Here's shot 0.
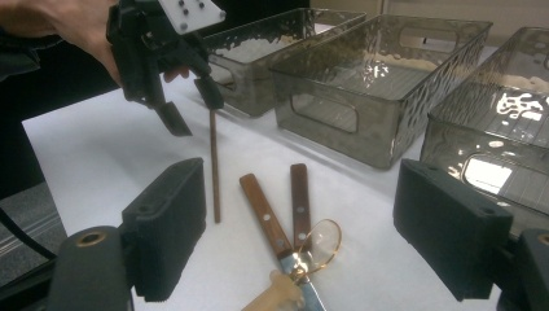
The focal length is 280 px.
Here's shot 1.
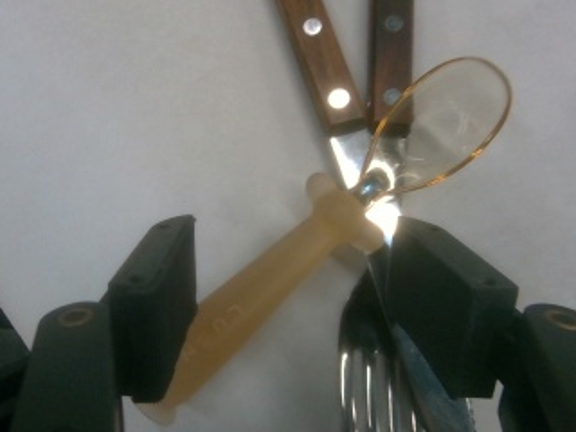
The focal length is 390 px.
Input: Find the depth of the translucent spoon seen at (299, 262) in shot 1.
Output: About 4.3 inches
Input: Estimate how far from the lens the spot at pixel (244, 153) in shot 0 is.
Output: About 12.7 inches
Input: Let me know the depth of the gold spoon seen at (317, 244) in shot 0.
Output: About 8.6 inches
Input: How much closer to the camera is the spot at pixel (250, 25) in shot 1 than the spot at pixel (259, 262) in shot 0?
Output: 2.8 inches
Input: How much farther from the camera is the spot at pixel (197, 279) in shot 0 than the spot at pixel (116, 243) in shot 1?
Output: 3.2 inches
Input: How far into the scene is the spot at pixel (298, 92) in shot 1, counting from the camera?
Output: About 5.3 inches
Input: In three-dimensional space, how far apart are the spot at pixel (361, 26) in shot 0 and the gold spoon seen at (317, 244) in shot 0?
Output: About 13.6 inches
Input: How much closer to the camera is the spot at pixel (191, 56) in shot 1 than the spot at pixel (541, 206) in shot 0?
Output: 2.0 inches
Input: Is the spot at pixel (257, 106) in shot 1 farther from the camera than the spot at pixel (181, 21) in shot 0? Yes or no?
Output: No
